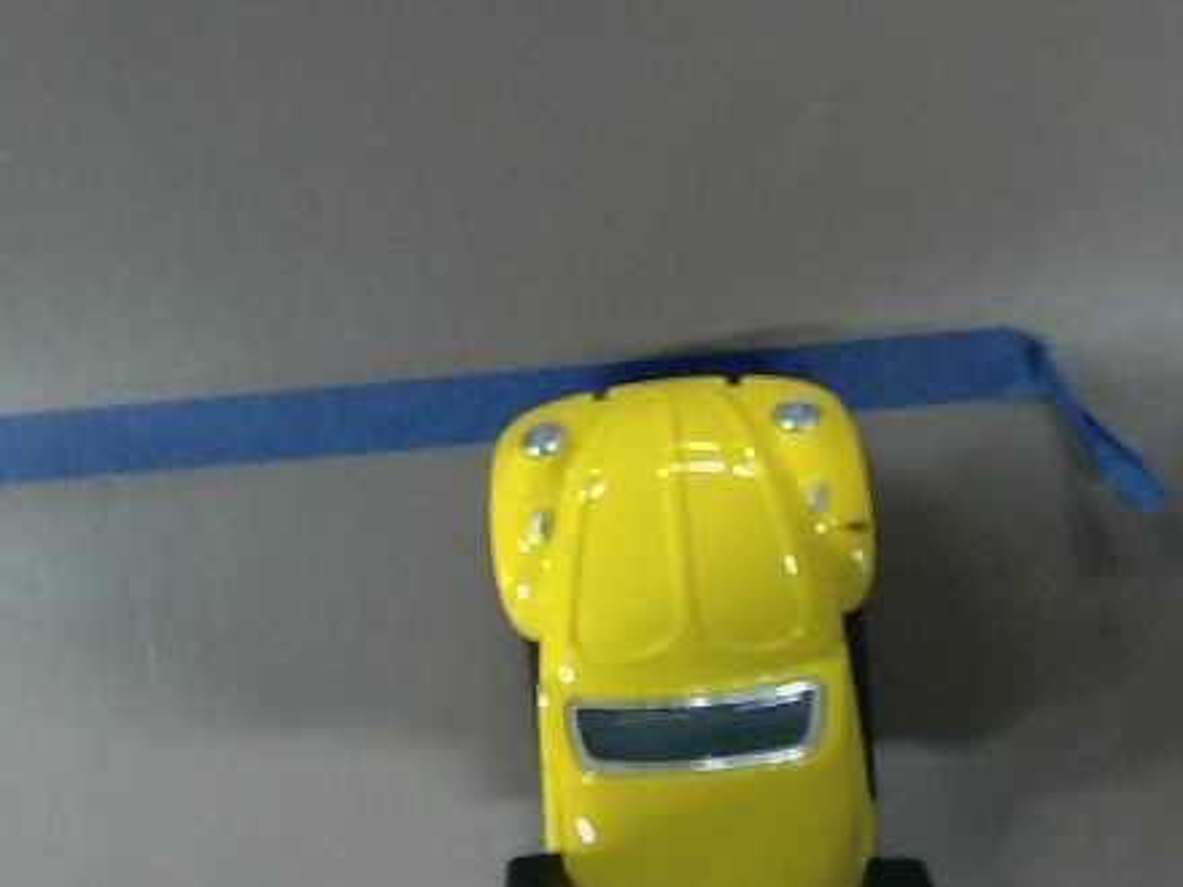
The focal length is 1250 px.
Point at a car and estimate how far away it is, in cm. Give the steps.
Pixel: (683, 529)
Opposite edges: (540, 745), (866, 745)
Span in pixels = 866 - 540 = 326 px
True span ~ 4.0 cm
Distance from the camera = focal length * true span / span in pixels = 1250 * 4.0 / 326 = 15.3 cm
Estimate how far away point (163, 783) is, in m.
0.195
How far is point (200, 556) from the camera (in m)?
0.187
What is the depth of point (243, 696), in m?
0.191
